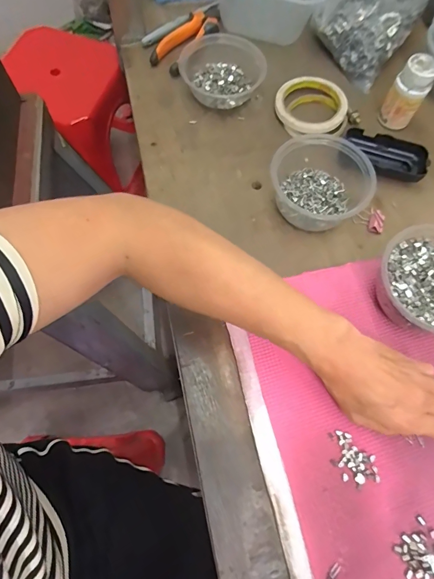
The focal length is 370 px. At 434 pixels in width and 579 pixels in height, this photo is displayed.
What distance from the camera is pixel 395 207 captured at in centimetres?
47.3

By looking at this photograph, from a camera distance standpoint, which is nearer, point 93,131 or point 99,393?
point 93,131

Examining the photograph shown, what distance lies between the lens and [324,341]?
1.023 ft

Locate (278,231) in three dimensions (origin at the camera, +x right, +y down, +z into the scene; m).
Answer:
(0.076, -0.072, 0.457)

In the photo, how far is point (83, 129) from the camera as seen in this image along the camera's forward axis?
864mm

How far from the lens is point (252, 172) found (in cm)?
48.9

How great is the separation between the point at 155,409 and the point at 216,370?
706 mm

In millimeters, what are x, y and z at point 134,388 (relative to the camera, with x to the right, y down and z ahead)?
(-232, 277, 1041)

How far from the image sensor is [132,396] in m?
1.03

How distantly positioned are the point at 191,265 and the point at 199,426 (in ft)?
0.58

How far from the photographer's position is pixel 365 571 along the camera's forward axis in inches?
12.61

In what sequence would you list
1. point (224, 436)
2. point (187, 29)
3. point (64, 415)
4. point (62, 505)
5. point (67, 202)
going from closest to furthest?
point (67, 202), point (224, 436), point (62, 505), point (187, 29), point (64, 415)

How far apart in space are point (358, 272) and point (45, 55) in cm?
89.9

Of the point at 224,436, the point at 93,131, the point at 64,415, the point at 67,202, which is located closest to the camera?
the point at 67,202

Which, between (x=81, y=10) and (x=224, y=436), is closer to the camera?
(x=224, y=436)

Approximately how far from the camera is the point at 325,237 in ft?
1.50

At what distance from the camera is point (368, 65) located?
53.0cm

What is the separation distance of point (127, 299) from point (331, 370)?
0.89 m

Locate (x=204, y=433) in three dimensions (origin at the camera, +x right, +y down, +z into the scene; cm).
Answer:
(-1.2, 14.3, 36.8)

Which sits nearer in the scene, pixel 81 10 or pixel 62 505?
pixel 62 505

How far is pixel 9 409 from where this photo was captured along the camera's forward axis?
1002 mm

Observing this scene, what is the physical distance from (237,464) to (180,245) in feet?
0.73

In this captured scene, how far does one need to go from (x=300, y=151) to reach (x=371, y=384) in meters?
0.30
